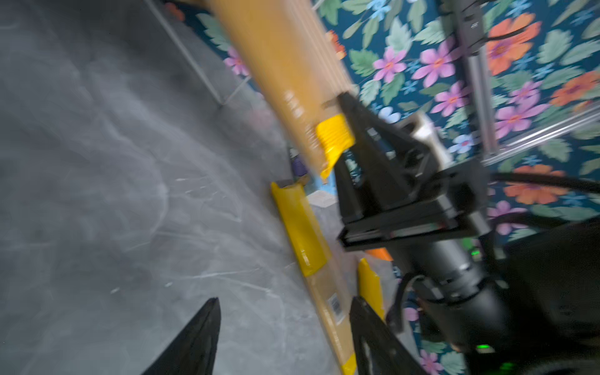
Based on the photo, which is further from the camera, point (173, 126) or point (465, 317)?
point (173, 126)

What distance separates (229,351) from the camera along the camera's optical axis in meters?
0.211

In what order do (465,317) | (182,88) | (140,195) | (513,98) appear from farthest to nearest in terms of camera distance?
1. (513,98)
2. (182,88)
3. (140,195)
4. (465,317)

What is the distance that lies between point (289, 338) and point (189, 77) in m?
0.384

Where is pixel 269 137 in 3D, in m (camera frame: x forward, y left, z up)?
(0.438, 0.039, 0.103)

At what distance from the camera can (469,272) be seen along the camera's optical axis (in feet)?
0.458

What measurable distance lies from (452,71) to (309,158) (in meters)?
0.580

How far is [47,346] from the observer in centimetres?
13.0

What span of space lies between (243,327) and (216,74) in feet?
1.262

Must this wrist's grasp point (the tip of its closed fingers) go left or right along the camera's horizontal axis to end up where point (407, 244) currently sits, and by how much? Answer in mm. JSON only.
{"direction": "right", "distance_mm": 80}

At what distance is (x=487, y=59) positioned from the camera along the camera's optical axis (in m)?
0.444

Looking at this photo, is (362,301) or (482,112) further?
(482,112)

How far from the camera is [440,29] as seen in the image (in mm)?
430

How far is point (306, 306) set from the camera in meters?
0.320

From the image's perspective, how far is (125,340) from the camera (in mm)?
157

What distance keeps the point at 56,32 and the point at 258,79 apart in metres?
0.243

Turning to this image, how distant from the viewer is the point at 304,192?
407 mm

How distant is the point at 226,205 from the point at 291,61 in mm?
198

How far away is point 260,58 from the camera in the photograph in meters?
0.121

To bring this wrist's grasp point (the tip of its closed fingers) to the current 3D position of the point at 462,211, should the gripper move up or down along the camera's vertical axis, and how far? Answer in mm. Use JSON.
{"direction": "up", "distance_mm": 40}

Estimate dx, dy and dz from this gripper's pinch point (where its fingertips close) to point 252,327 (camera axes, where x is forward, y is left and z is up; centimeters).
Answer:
(14.6, 3.9, -9.6)

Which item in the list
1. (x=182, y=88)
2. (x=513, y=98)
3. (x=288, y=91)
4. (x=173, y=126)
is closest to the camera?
(x=288, y=91)

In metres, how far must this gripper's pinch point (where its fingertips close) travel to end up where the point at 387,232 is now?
0.088

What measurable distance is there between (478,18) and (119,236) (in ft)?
2.053

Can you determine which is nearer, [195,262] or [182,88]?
[195,262]

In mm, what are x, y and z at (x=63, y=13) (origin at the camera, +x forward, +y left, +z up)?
(221, 236, 176)

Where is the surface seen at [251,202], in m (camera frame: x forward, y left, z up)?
(0.321, 0.056, -0.017)
